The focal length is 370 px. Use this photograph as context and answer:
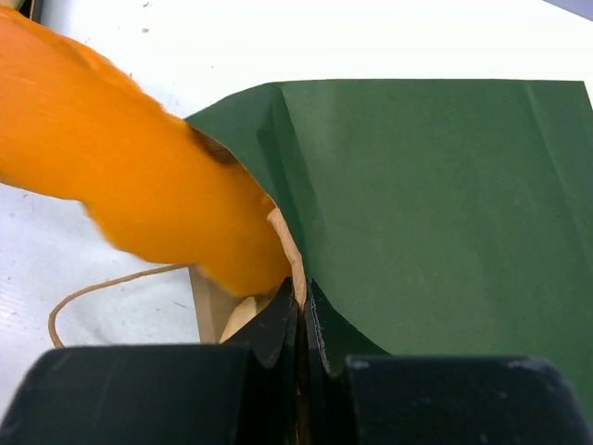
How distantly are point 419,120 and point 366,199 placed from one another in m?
0.097

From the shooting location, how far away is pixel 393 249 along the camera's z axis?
0.306 metres

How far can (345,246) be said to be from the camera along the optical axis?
0.300 m

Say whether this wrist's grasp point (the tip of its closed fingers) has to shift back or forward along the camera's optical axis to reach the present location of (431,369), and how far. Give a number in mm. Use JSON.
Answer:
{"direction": "back", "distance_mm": 116}

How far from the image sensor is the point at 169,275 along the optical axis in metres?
0.304

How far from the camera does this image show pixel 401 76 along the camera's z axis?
0.354 meters

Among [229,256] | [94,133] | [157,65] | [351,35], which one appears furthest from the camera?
[351,35]

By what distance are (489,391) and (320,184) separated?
28.3cm

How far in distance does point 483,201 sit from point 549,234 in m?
0.072

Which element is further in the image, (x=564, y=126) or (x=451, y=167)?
(x=564, y=126)

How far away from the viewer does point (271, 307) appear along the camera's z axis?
4.25 inches

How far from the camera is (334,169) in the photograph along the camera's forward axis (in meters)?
0.316

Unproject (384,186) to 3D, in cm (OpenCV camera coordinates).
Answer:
(7.0, -3.6, 31.9)

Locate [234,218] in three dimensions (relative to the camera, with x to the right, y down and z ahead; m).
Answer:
(-0.031, -0.005, 0.166)

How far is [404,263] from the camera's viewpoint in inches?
11.98

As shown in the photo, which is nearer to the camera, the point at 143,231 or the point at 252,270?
the point at 143,231

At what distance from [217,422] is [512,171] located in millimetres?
379

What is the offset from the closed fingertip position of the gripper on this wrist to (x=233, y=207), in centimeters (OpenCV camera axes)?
(-3.0, -2.8, 1.7)

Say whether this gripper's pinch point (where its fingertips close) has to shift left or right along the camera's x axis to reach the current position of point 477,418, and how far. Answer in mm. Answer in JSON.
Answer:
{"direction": "right", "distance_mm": 16}

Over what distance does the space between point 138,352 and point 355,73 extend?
0.361 metres

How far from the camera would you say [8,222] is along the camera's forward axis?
299 millimetres

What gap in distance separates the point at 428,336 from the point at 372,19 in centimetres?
30.7

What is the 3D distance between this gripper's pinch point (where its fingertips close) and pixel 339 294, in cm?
14.6

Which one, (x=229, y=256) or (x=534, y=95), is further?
(x=534, y=95)

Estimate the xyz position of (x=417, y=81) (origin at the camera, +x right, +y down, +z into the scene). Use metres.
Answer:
(0.110, -0.142, 0.350)

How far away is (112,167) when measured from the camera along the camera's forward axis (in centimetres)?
13.8

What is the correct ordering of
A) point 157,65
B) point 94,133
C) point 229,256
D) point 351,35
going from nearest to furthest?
1. point 94,133
2. point 229,256
3. point 157,65
4. point 351,35
